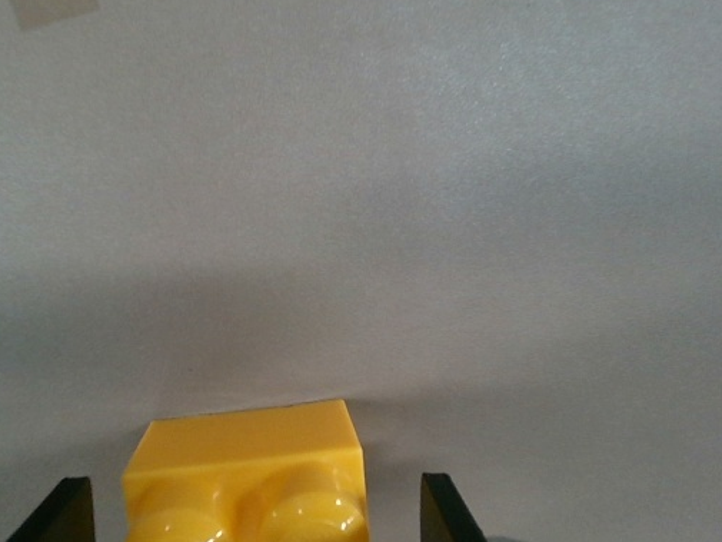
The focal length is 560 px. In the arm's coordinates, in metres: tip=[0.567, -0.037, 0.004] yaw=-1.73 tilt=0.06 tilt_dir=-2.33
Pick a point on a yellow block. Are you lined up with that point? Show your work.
Yellow block: pixel (248, 508)
Where the gripper would land: (259, 486)
Error right in the picture ~ -0.003 m
Error up in the picture ~ 0.005 m (measured in the arm's xy plane; from this camera angle, the point appears below the landing spot)
Picture right, in the arm's axes = (cos(yaw), sin(yaw)) = (cos(-1.73), sin(-1.73)) = (-0.159, -0.987)
Picture up, in the arm's axes = (-sin(yaw), cos(yaw)) = (0.987, -0.159)
Move = error right * picture right + error up * picture up = -0.003 * (-0.159, -0.987) + 0.005 * (0.987, -0.159) = (0.005, 0.002) m
Target = tip + move = (0.567, -0.037) + (0.005, 0.002) = (0.572, -0.035) m
Length of the move = sqrt(0.005**2 + 0.002**2) = 0.005 m
Lined up (within 0.02 m)? 0.005 < 0.02, so yes
